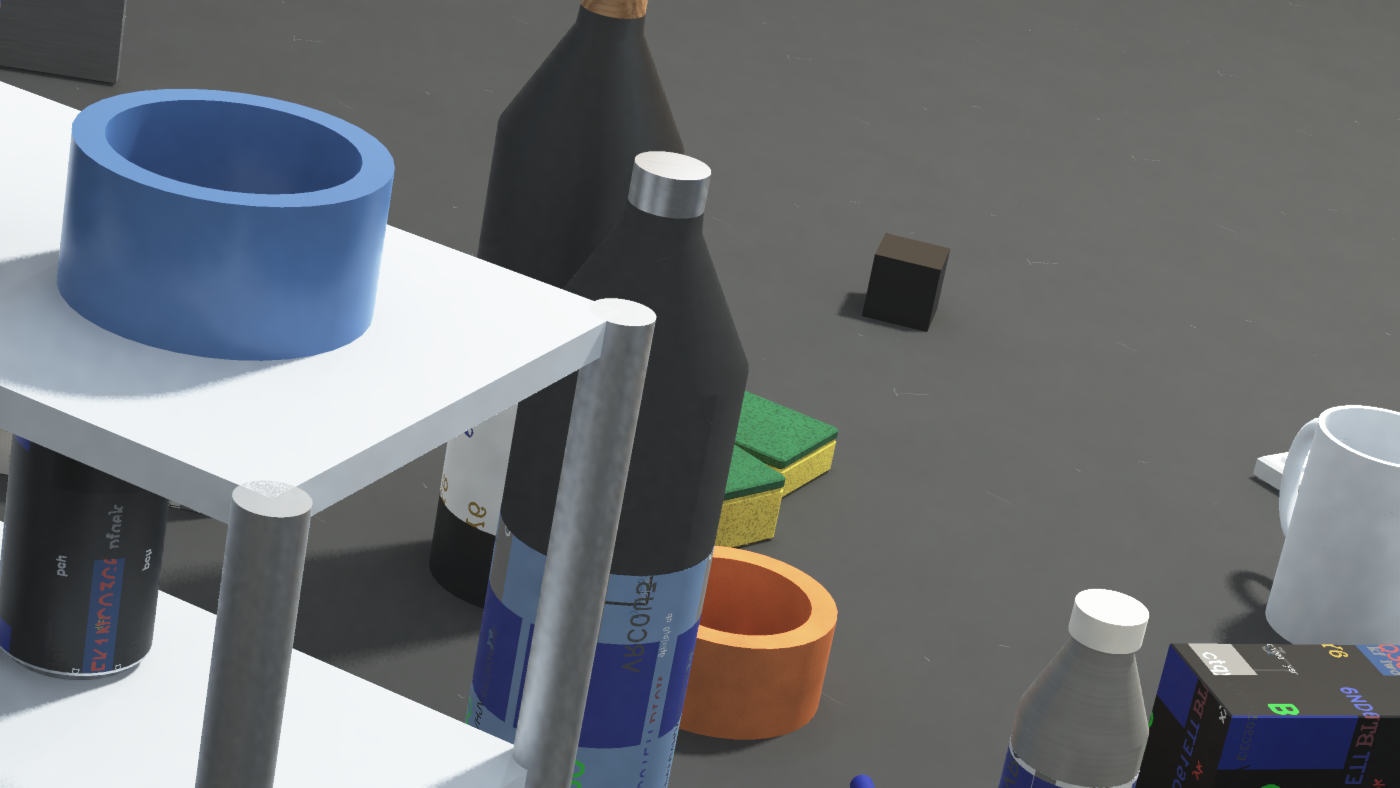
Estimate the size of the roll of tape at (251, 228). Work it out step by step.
Actual span ≈ 9.3 cm
Endpoints: (64, 207), (383, 243)
Span in the image = √((383 − 64)² + (243 − 207)²) = 321 px
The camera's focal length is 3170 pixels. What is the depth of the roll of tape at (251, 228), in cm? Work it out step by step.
Distance from the camera = focal length × actual span / span in the image = 3170 × 9.3 / 321 = 91.8 cm
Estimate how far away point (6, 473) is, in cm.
156.8
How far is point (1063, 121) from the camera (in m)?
2.403
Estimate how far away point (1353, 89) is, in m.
2.622
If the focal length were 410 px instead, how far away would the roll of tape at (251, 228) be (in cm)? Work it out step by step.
Distance from the camera = focal length × actual span / span in the image = 410 × 9.3 / 321 = 11.9 cm
